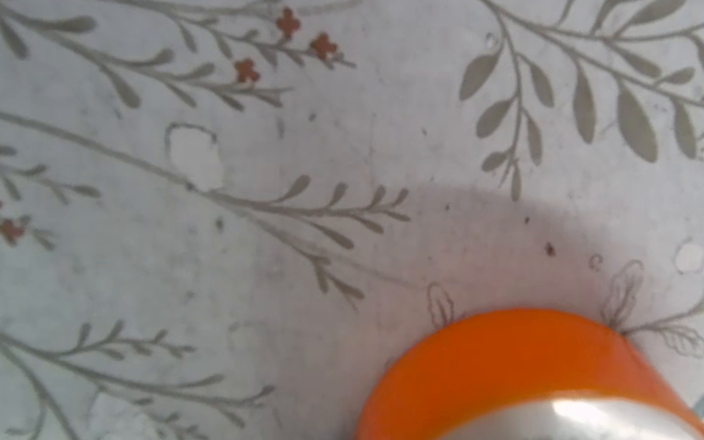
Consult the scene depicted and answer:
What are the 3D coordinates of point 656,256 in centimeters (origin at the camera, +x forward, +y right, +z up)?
(8.5, 5.9, -0.7)

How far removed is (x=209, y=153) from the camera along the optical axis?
0.292 feet

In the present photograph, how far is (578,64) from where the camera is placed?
3.08 inches

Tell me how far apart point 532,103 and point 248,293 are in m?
0.061

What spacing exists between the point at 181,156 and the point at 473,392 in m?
0.062

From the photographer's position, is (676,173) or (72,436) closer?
(676,173)

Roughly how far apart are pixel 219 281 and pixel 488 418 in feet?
0.174

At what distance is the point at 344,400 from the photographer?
0.098 meters

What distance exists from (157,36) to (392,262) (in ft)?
0.175

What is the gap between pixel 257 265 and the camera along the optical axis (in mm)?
93

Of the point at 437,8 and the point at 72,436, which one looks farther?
the point at 72,436

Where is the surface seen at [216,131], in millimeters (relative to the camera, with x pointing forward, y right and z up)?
(88, -23, 14)

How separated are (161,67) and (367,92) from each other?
0.112 ft

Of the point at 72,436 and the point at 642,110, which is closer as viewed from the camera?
the point at 642,110

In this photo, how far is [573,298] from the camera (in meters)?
0.089

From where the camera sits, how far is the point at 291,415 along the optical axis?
99 mm

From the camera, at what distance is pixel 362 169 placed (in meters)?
0.087

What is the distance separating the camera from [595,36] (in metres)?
0.077

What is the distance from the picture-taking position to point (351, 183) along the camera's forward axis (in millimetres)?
88

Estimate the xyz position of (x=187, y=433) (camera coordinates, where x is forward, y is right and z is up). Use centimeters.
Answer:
(10.3, -3.1, -3.9)
